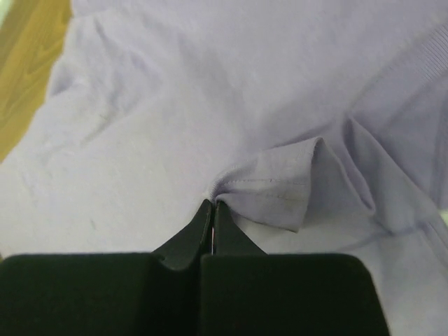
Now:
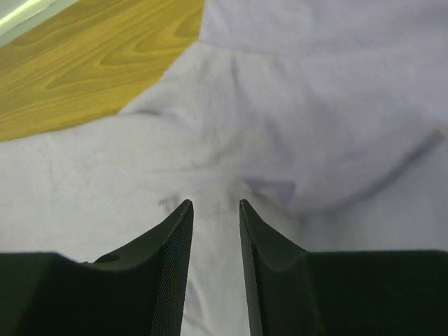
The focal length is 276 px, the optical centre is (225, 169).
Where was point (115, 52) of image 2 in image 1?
[33, 59]
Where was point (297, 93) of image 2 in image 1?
[140, 23]
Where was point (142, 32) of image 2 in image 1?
[42, 33]
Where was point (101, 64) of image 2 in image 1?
[28, 74]
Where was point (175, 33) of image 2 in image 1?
[62, 22]
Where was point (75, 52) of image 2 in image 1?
[10, 74]
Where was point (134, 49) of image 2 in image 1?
[43, 49]
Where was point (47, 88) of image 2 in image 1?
[3, 114]
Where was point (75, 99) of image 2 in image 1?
[23, 112]
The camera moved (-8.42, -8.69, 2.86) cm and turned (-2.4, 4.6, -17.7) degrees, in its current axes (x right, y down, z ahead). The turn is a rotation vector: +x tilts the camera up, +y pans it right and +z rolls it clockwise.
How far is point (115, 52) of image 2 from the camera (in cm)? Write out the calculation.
In image 1: (33, 59)
Lens distortion: small
Corrected for the turn = (33, 59) rotated by (2.4, -4.6, 17.7) degrees = (43, -23)
Parallax in y = -23 - 52 = -75 px
Pixels from centre = -23 - 169 = -192 px
Depth = (focal length · move down - pixels from centre · move ahead) / parallax = (276 · (-8.69) - (-192) · 2.86) / (-75) = (-2398.44 - (-549.12)) / (-75) = -1849.32 / (-75) = 24.7 cm
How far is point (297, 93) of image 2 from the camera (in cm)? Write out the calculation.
In image 1: (140, 23)
Lens distortion: small
Corrected for the turn = (140, 23) rotated by (2.4, -4.6, 17.7) degrees = (166, -19)
Parallax in x = 166 - 297 = -131 px
Pixels from centre = 166 - 225 = -59 px
Depth = (focal length · move right - pixels from centre · move ahead) / parallax = (276 · (-8.42) - (-59) · 2.86) / (-131) = (-2323.92 - (-168.74)) / (-131) = -2155.18 / (-131) = 16.5 cm
